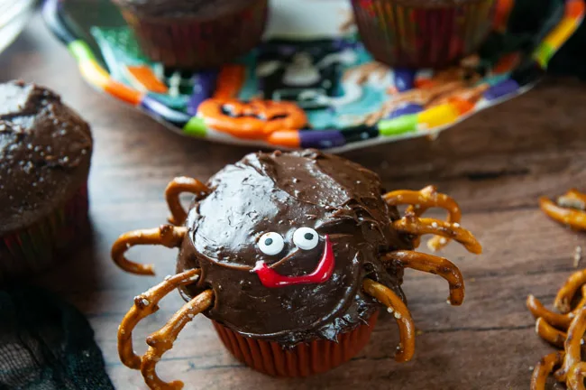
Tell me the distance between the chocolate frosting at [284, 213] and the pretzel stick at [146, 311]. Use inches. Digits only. 2
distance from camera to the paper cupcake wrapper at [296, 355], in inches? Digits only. 12
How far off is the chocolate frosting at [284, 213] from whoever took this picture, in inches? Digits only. 12
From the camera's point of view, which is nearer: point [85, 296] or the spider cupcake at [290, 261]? spider cupcake at [290, 261]
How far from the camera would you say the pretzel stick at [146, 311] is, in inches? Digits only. 12
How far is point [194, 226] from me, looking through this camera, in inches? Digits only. 12
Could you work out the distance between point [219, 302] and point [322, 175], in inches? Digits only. 2
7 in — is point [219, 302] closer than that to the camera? No.
